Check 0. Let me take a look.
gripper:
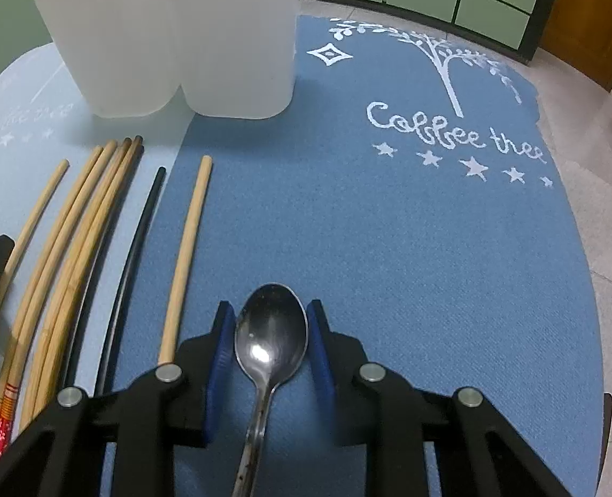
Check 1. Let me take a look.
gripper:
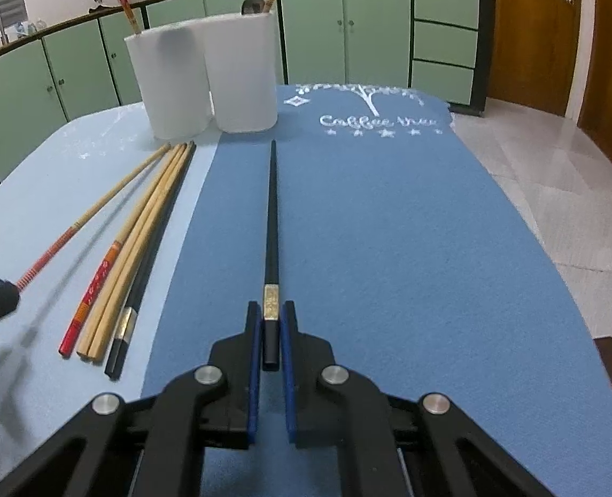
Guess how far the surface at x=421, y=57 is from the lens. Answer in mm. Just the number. 1492
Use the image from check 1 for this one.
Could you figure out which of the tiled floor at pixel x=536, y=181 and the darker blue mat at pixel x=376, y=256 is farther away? tiled floor
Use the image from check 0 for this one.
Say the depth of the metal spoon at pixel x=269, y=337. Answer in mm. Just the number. 114
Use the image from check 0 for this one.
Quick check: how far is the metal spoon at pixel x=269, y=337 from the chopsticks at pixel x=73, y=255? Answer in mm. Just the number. 101
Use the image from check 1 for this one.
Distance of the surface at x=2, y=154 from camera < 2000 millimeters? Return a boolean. True
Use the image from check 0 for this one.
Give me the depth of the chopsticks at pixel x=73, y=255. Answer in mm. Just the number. 127
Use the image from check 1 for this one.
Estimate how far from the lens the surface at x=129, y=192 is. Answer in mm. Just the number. 247
